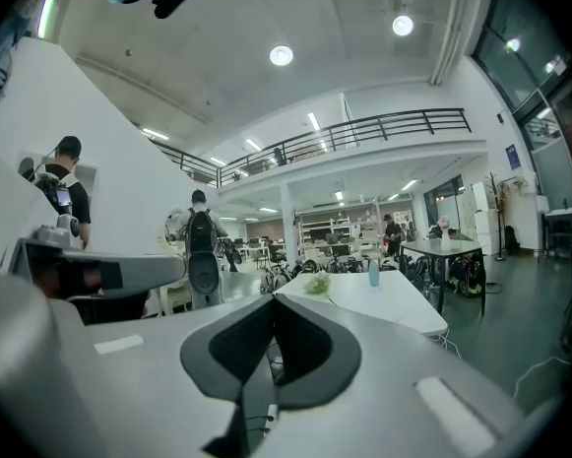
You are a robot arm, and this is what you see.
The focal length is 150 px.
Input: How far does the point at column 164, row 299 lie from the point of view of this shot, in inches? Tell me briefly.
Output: The point at column 164, row 299 is at a depth of 51.1 inches.
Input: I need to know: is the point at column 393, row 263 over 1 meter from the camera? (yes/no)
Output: Yes.
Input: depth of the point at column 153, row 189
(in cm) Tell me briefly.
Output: The depth of the point at column 153, row 189 is 158.9 centimeters.
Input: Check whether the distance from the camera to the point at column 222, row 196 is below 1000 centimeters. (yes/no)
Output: Yes.
